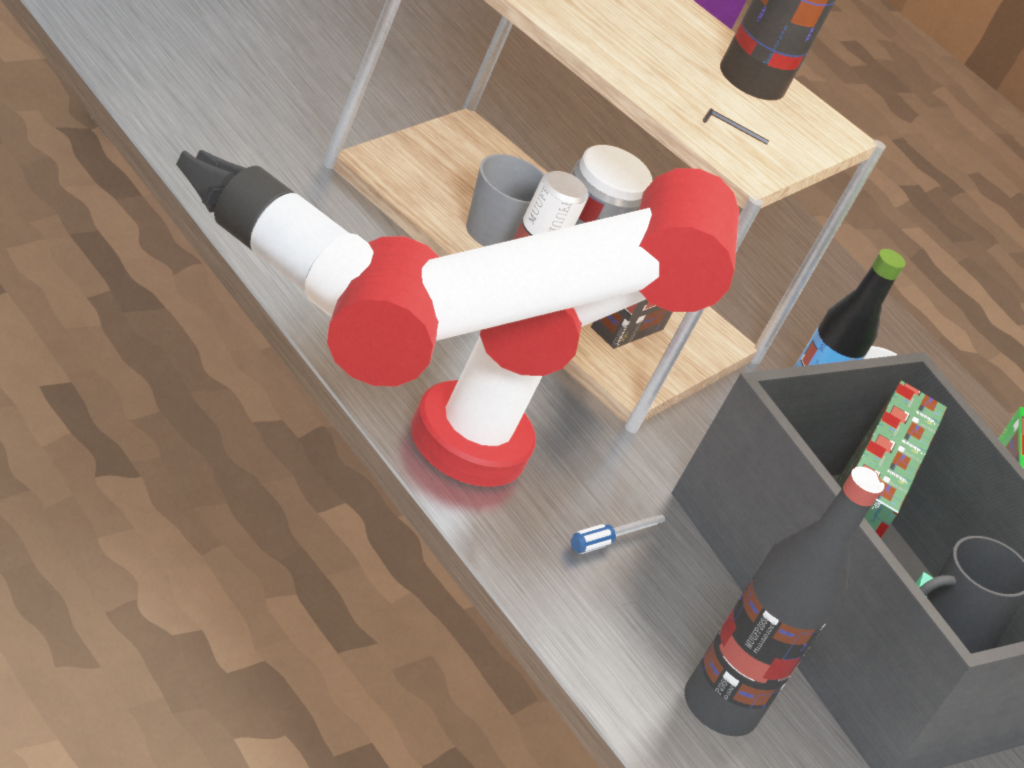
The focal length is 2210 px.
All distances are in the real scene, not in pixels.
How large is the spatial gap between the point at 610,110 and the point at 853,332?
23.25 inches

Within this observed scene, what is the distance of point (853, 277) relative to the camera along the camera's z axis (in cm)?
271.2

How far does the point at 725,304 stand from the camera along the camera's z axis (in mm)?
2562

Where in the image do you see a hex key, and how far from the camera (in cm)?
[734,125], 222.4 cm

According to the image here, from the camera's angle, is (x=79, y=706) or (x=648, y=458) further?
(x=79, y=706)

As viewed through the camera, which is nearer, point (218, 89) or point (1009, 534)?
point (1009, 534)

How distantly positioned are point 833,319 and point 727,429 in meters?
0.238

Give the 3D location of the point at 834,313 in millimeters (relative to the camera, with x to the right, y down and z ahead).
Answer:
(344, -75, 2352)

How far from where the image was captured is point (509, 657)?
9.451 feet

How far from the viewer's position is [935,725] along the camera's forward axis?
2.016m

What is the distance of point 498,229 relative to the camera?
2.417 m

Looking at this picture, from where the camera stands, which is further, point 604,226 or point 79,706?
point 79,706

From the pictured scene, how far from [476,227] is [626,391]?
0.848ft

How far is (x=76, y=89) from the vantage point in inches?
96.08

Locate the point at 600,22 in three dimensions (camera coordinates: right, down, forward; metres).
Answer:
(0.092, -0.375, 2.288)

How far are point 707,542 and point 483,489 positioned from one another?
241 mm

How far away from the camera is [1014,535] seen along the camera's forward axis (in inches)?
87.51

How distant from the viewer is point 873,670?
6.733 feet

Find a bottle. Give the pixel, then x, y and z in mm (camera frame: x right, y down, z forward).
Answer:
[779, 615], at (235, 203, 1935)
